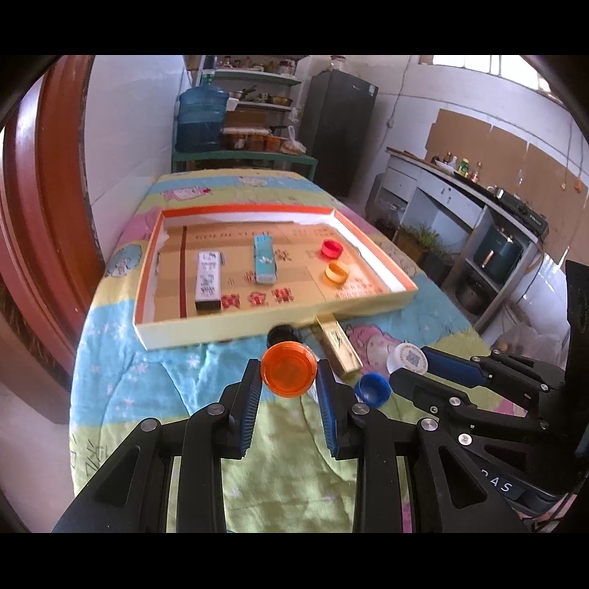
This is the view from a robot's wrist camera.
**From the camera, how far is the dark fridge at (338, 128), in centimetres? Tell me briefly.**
Looks like 171.1 cm.

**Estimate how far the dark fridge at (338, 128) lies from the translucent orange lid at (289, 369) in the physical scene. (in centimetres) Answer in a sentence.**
It comes to 245.4 cm.

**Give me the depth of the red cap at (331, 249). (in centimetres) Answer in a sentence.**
I'd say 31.9 cm.

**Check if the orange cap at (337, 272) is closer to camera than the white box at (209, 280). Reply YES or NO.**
NO

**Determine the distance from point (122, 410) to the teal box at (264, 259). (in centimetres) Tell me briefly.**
Looks like 21.0 cm.

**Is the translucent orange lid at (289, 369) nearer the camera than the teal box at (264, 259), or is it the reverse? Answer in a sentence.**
Pretty sure it's the translucent orange lid.

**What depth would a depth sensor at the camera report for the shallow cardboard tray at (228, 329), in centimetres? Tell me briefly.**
Looks like 17.9 cm.

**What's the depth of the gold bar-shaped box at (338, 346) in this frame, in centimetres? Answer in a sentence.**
I'd say 18.8 cm.

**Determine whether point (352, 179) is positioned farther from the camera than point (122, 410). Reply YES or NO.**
YES

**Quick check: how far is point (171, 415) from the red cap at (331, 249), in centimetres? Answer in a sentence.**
I get 28.6 cm.

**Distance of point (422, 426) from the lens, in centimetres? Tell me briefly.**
Roughly 6.3 cm.

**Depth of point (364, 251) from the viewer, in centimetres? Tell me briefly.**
Roughly 33.1 cm from the viewpoint.

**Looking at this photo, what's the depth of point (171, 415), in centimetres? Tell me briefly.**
13.3 cm.

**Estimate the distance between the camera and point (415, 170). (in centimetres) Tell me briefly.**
Estimated at 110.6 cm.

